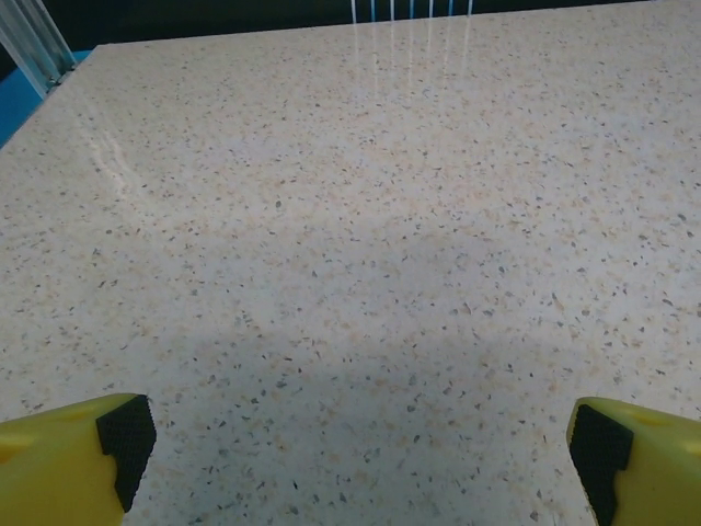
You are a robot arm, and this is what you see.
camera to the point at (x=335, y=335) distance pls 18.8 centimeters
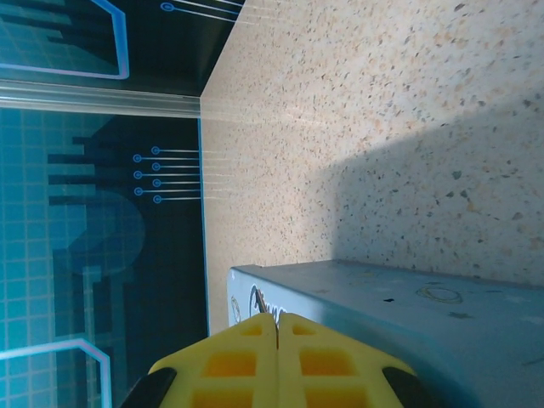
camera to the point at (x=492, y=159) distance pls 12.6 centimeters
